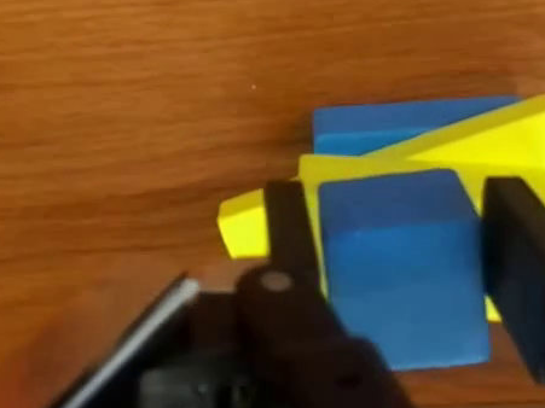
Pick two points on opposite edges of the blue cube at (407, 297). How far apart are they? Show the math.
Physical size ≈ 4.1 cm
Edges: (394, 174), (416, 368)
Size in the image = √((416 − 394)² + (368 − 174)²) = 195 px
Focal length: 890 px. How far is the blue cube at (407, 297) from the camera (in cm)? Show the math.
Distance from the camera = focal length × physical size / size in the image = 890 × 4.1 / 195 = 18.7 cm
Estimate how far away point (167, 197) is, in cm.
28.3
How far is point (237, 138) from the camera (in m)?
0.275
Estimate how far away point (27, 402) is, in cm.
9.9
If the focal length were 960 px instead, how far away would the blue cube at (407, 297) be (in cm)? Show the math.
Distance from the camera = focal length × physical size / size in the image = 960 × 4.1 / 195 = 20.2 cm
